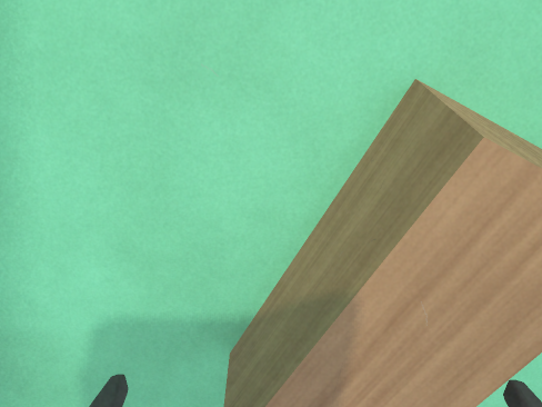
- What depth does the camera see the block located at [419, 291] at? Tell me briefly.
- Looks like 78 mm.
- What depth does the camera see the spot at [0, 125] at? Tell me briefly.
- Looks like 99 mm.
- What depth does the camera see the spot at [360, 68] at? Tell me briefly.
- Looks like 92 mm.
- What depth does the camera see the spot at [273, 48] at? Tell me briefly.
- Looks like 90 mm.
